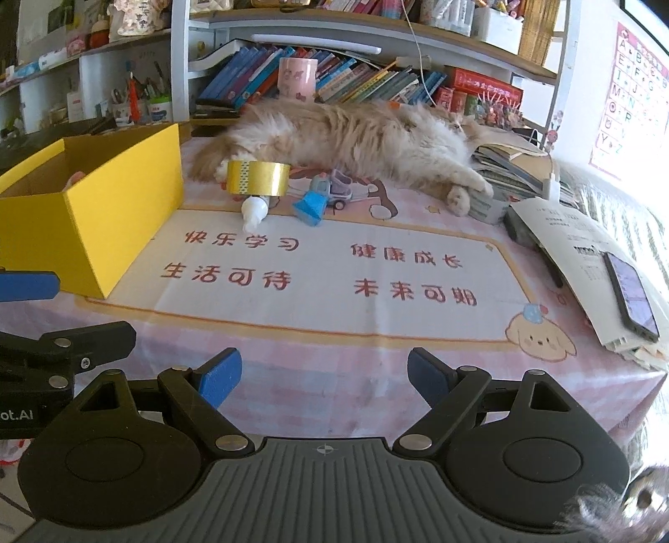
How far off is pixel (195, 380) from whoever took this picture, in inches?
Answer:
4 in
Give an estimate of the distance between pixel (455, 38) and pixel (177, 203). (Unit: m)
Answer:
0.65 m
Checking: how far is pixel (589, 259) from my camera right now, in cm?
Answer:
32 cm
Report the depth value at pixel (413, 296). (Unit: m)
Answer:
0.30 m
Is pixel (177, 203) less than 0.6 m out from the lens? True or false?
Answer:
true
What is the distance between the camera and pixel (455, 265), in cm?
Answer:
35 cm
